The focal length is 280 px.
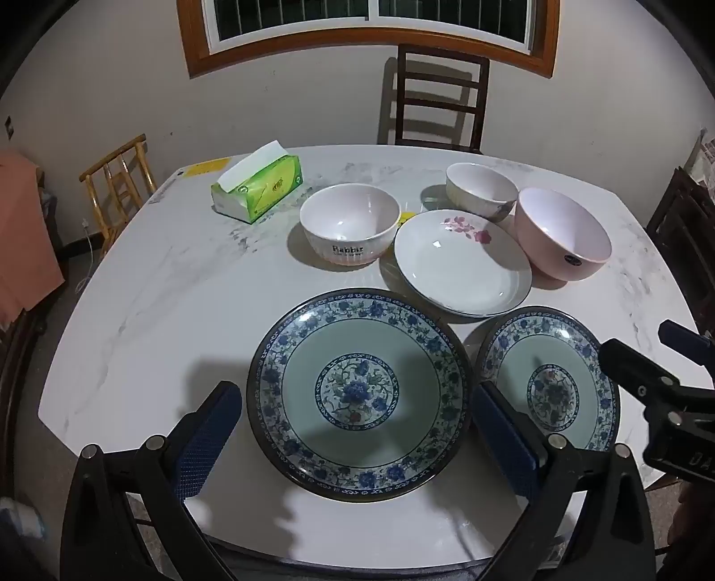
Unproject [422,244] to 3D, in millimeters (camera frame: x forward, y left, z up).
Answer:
(333, -83, 75)

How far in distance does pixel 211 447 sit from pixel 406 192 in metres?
0.436

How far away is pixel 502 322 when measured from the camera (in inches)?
9.57

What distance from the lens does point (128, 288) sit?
327 millimetres

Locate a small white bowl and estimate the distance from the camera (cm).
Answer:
[481, 188], 38.6 cm

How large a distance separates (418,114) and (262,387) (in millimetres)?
1149

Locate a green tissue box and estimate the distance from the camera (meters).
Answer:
(259, 186), 0.365 meters

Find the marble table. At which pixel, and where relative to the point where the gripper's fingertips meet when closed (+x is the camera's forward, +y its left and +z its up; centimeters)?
[157, 291], offset (18.8, 28.4, 5.3)

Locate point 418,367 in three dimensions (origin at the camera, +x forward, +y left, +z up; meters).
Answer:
(0.241, -0.057, -0.058)

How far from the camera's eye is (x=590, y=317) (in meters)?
0.267

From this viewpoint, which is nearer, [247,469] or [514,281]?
[247,469]

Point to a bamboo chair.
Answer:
[119, 179]

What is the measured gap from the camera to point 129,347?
0.874 feet

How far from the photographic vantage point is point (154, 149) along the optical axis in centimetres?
92.4

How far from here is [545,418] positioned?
19.9 cm

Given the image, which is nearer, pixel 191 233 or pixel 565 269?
pixel 565 269

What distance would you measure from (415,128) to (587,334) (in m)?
1.067

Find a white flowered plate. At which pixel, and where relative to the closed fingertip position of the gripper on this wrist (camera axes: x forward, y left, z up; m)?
(463, 264), offset (0.192, -0.133, 0.084)

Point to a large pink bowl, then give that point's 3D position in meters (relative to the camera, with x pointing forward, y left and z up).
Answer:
(561,235), at (0.319, -0.308, 0.103)

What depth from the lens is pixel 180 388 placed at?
0.782ft

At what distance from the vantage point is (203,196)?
0.459m

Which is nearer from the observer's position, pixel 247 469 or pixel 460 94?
pixel 247 469

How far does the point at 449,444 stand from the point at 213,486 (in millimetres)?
208
